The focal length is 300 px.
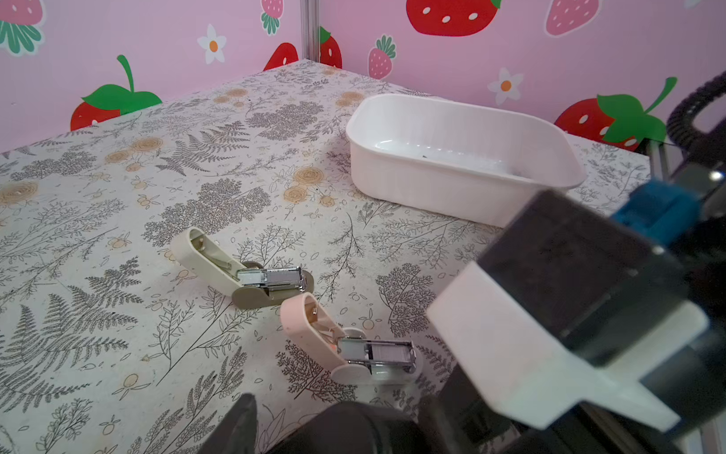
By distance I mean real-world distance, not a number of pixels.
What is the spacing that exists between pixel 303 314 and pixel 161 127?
435 millimetres

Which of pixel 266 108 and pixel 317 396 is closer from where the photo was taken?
pixel 317 396

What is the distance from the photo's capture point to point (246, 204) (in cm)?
33.0

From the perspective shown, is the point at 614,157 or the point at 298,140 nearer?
the point at 298,140

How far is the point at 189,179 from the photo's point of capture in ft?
1.161

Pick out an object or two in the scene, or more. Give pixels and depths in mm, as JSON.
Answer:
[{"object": "beige mini stapler", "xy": [239, 273], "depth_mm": 234}, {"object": "pink mini stapler", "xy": [342, 343], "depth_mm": 202}]

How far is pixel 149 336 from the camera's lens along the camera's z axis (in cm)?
21.1

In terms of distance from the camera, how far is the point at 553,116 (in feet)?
1.969

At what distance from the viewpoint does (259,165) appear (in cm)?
38.9

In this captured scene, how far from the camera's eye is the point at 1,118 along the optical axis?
0.370 m

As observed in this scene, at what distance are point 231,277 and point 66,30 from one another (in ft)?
1.541

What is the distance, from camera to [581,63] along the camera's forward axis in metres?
0.542

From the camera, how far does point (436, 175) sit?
308mm

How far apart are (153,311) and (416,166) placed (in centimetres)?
26.4

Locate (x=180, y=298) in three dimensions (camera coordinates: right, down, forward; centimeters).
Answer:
(-15.4, 5.6, 23.7)

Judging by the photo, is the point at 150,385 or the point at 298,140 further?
the point at 298,140

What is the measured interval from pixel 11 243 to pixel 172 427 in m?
0.255

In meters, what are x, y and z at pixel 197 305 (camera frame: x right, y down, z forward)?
(-0.137, 0.061, 0.234)
